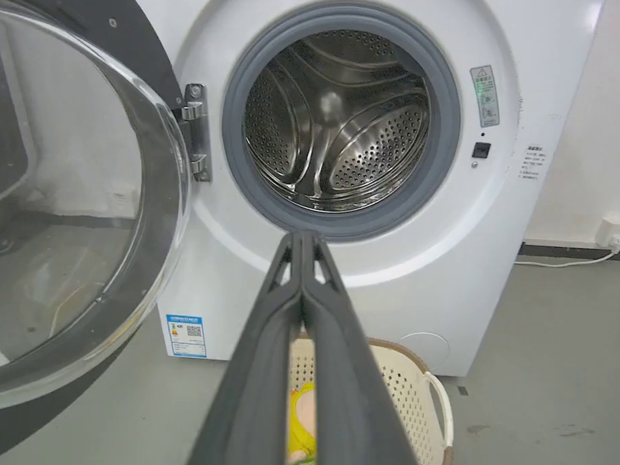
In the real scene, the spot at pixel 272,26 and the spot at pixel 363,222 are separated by 31 cm, point to point.
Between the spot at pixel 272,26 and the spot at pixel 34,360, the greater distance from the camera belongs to the spot at pixel 272,26.
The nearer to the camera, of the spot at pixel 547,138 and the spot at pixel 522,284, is the spot at pixel 547,138.
